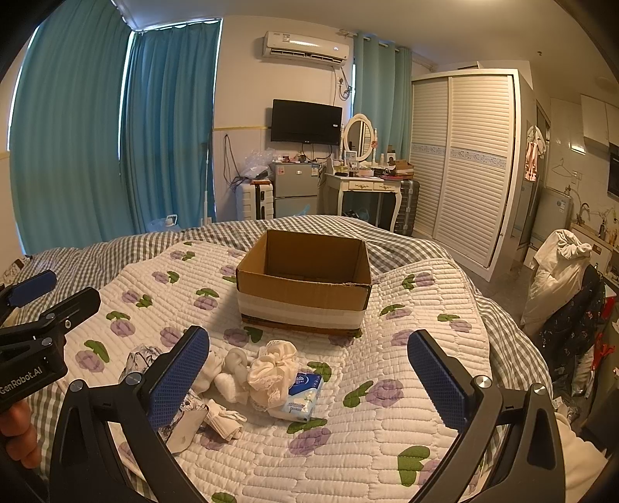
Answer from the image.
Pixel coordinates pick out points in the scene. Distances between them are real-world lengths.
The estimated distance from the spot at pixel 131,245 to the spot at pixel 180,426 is 546 millimeters.
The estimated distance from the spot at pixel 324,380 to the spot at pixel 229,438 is 156 millimeters.
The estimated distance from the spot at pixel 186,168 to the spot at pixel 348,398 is 2343 millimeters.
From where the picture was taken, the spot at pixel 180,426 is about 171 millimeters away.
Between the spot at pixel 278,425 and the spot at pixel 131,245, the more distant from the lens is the spot at pixel 131,245.
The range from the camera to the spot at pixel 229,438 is 204 millimeters.
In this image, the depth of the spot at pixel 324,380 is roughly 307 millimeters.
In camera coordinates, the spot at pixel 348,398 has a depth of 249 millimeters.
